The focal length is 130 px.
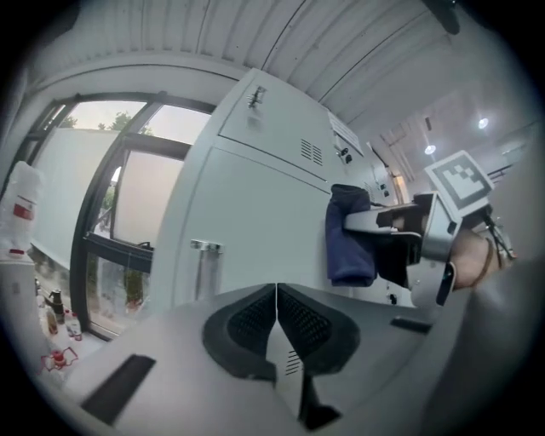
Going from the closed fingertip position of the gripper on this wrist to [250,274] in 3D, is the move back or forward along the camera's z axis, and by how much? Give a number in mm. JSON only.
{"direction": "forward", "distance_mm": 57}

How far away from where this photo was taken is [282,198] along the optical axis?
0.720 feet

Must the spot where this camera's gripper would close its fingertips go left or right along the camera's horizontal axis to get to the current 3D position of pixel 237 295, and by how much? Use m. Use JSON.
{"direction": "left", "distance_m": 0.034}

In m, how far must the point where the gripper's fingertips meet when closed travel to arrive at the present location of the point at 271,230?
0.095

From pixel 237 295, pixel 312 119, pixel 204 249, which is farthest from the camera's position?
pixel 312 119

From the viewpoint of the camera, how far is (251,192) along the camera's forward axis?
0.644 feet

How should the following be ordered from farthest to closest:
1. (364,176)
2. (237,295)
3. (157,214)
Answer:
1. (157,214)
2. (364,176)
3. (237,295)

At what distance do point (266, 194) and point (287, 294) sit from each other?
15.5 centimetres

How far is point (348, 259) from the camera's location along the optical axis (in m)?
0.151

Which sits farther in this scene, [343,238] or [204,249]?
[343,238]

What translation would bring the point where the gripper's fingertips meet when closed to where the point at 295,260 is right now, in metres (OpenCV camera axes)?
(0.026, 0.014, 0.093)

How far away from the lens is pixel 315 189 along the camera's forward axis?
0.265 metres

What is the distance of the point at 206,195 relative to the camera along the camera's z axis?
6.46 inches

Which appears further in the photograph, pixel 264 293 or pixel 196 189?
pixel 196 189

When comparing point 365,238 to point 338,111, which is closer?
point 365,238

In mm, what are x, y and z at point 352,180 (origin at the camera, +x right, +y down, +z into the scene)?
(245, -123, 360)

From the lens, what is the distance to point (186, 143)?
82.1cm

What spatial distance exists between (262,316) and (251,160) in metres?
0.219

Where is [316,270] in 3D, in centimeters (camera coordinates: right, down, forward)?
(7.6, 9.3, 21.8)

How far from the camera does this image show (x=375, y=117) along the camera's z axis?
100.4 cm

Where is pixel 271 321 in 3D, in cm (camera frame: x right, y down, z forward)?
(-0.3, 9.0, 9.5)

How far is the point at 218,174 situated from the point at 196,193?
0.045 meters

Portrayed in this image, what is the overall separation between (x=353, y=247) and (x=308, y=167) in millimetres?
197

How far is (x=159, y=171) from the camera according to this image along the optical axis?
31.22 inches

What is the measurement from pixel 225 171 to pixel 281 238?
137 mm

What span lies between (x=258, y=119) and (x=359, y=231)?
294 millimetres

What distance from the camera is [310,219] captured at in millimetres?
238
